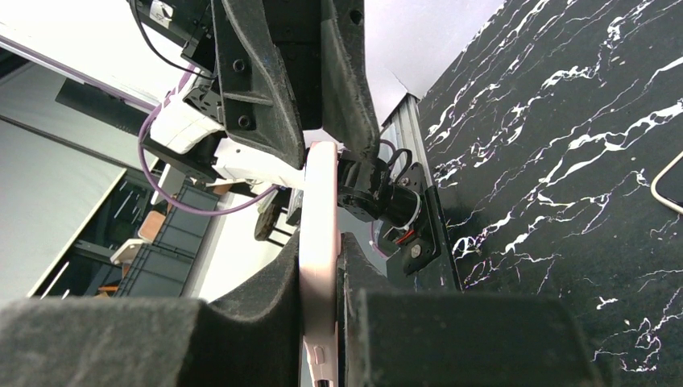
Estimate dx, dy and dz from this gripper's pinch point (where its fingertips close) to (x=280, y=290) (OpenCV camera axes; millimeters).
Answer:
(-7, 4, -67)

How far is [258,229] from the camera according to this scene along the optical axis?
216.6 cm

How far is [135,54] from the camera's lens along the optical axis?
0.69m

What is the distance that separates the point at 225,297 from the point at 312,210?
0.150 ft

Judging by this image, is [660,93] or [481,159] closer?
[660,93]

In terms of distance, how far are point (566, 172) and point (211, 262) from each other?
2.43m

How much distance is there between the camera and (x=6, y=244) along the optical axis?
7.678 feet

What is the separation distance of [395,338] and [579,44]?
1.603 feet

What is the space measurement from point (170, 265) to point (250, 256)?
0.54m

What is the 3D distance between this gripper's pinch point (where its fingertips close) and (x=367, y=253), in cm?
49.9

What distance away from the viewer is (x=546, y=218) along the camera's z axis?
1.127 ft

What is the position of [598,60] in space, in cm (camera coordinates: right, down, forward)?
(27.1, -14.5, 36.6)

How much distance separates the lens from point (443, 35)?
656 mm

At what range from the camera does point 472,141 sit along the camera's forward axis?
1.641ft

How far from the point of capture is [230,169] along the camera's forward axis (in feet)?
1.72

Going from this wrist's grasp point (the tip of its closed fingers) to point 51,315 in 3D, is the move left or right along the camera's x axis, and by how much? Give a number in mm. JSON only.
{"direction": "left", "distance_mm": 19}

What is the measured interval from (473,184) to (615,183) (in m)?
0.17

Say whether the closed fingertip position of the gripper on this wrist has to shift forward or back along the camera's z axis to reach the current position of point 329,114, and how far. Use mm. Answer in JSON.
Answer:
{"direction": "forward", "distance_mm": 42}

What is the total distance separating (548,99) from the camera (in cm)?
40.4

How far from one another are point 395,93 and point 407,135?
4.70 inches

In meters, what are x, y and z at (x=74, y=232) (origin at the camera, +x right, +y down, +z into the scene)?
(-1.981, 0.262, 2.556)

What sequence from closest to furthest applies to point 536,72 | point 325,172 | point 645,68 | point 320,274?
point 320,274, point 325,172, point 645,68, point 536,72

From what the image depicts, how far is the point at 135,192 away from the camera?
9.539ft

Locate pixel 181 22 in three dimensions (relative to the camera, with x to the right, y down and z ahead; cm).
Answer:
(-11.4, -12.4, 24.6)

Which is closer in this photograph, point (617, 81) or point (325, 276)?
point (325, 276)

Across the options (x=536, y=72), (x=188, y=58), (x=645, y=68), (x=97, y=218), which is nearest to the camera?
(x=188, y=58)

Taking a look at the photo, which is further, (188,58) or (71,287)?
(71,287)
